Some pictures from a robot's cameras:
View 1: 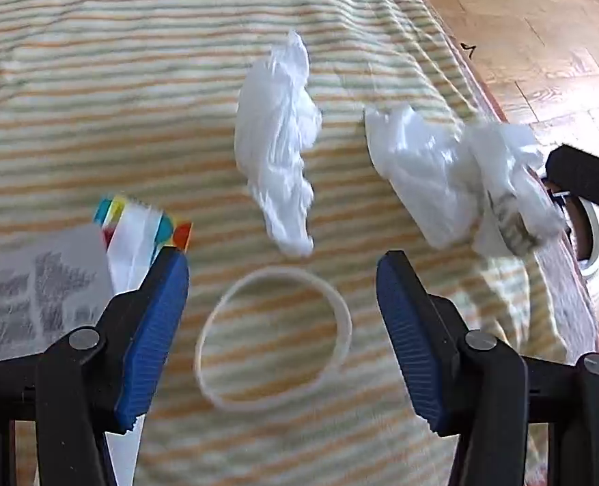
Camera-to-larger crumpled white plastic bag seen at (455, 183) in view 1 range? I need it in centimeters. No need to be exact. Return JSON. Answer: {"value_cm": 20}
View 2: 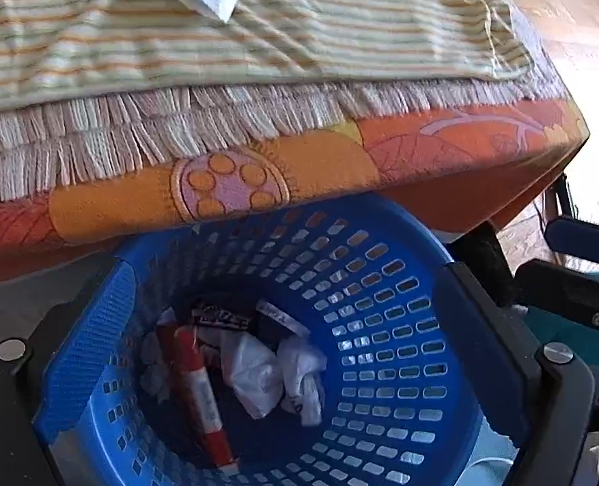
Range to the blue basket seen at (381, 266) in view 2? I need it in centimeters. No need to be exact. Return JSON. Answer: {"value_cm": 32}
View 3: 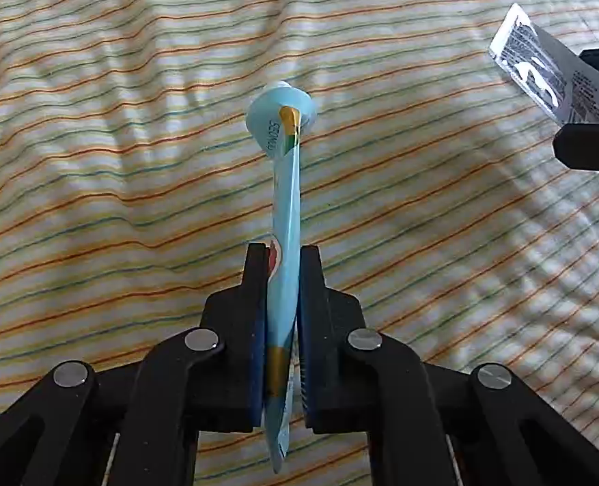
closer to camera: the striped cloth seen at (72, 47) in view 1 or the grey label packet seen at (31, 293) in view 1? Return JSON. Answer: {"value": "grey label packet"}
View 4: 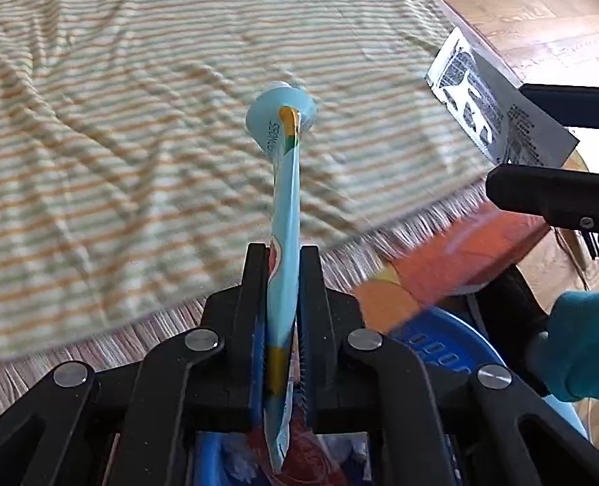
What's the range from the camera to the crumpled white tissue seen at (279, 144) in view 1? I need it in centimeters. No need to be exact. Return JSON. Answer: {"value_cm": 17}
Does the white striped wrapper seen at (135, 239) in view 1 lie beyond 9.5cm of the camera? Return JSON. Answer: {"value": true}
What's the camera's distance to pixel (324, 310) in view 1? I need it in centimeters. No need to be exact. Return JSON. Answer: {"value_cm": 19}
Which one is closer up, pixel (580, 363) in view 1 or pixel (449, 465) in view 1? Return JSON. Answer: {"value": "pixel (580, 363) in view 1"}
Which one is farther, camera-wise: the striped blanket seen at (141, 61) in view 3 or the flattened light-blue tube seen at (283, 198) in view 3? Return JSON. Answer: {"value": "striped blanket"}
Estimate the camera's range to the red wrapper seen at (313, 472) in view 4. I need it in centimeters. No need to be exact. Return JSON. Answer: {"value_cm": 42}
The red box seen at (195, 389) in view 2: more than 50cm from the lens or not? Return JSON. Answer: {"value": false}
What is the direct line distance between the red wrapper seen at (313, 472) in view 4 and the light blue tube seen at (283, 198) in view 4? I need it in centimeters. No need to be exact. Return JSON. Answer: {"value_cm": 42}
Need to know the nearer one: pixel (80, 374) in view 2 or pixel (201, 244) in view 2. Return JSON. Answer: {"value": "pixel (80, 374) in view 2"}
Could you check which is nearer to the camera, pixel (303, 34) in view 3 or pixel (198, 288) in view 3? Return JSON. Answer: {"value": "pixel (198, 288) in view 3"}
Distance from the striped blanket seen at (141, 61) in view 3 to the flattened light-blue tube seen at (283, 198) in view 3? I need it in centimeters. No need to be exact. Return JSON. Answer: {"value_cm": 10}
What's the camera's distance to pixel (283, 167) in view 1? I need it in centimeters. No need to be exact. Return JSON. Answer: {"value_cm": 17}
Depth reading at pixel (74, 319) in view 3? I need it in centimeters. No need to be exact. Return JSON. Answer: {"value_cm": 12}
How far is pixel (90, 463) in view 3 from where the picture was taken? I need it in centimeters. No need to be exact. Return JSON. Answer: {"value_cm": 6}
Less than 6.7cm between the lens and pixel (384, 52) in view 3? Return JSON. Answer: {"value": false}
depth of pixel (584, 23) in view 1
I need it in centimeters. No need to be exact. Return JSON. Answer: {"value_cm": 116}
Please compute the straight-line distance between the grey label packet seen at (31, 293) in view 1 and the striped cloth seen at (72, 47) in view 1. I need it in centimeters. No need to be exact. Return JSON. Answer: {"value_cm": 14}
